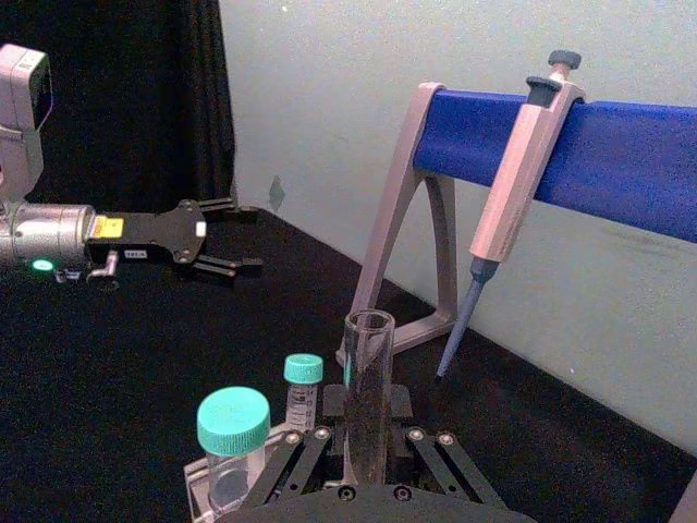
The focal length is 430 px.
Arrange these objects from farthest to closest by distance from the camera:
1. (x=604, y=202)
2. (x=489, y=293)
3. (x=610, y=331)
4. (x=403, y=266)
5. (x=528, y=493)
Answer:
1. (x=403, y=266)
2. (x=489, y=293)
3. (x=610, y=331)
4. (x=528, y=493)
5. (x=604, y=202)

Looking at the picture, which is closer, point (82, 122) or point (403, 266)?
point (403, 266)

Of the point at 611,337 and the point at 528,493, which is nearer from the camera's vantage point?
the point at 528,493

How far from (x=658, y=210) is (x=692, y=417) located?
0.229 metres

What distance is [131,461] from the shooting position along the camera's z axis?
32.0cm

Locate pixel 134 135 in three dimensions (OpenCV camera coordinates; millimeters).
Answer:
(-447, -267, 902)

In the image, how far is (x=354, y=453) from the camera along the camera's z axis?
0.142 metres

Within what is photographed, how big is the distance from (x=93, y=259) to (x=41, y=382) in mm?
132

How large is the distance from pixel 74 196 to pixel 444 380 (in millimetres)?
828

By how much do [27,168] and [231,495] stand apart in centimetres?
27.3

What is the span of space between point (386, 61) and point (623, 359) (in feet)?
1.427

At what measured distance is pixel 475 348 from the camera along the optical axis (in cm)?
48.3

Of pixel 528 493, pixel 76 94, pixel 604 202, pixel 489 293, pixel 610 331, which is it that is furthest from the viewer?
pixel 76 94

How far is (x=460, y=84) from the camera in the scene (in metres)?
0.470

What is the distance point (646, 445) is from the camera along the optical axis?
1.184 ft

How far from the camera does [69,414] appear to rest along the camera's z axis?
14.21 inches

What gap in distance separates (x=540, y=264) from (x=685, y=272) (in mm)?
121

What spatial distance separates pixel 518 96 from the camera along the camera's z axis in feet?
1.018

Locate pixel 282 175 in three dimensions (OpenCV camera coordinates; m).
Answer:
(-0.125, -0.169, 0.846)

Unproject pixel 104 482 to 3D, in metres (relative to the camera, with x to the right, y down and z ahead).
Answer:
(-0.172, 0.157, 0.302)

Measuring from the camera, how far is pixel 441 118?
35.7 centimetres

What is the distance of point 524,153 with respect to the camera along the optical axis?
0.874 feet

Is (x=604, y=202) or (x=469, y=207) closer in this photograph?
(x=604, y=202)
